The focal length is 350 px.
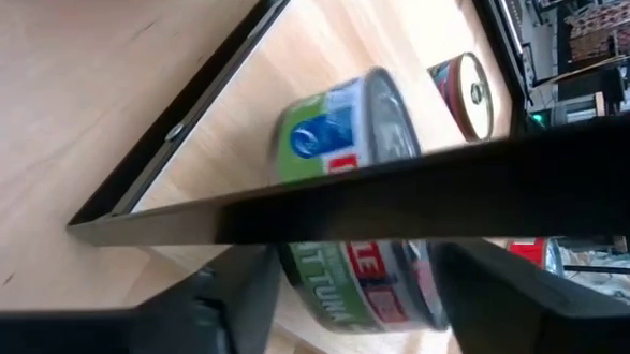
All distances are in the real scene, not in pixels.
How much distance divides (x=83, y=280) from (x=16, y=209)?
31 mm

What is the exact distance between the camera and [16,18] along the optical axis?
0.386 feet

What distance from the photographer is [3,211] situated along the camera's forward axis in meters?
0.109

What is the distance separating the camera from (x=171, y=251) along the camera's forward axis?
12.2 cm

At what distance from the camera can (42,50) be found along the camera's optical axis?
0.121 meters

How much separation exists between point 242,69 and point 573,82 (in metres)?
4.118

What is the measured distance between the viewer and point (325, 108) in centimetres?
11.5

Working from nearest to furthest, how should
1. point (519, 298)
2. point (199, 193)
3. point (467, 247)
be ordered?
point (519, 298) → point (467, 247) → point (199, 193)

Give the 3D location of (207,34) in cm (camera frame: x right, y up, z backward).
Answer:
(-5.2, 6.9, -17.1)

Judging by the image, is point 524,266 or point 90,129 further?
point 90,129

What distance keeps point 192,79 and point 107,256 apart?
0.084 m

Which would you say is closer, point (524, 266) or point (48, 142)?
point (524, 266)

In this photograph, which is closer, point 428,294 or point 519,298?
point 519,298

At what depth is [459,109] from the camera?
305 millimetres

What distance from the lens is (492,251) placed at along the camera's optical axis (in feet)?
0.269

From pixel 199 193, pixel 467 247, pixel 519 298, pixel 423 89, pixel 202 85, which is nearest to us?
pixel 519 298

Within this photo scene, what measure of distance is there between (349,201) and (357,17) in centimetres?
16.7

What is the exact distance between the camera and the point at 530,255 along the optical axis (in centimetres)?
30.4

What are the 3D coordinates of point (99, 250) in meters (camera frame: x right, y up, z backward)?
(-0.078, -0.027, -0.126)

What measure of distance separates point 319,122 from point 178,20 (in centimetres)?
9.6

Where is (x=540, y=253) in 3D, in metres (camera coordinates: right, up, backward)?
(0.197, -0.067, -0.301)

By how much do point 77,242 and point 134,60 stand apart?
75 mm

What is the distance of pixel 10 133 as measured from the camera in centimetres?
11.2
